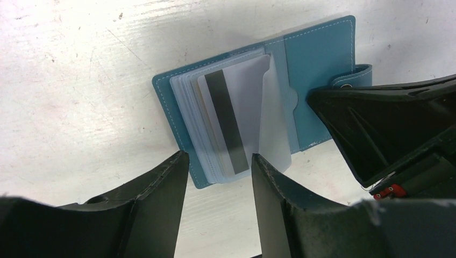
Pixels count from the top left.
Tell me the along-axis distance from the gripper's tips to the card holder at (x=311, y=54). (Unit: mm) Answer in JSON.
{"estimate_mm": 83}

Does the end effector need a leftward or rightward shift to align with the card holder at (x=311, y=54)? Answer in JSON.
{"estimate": "right"}

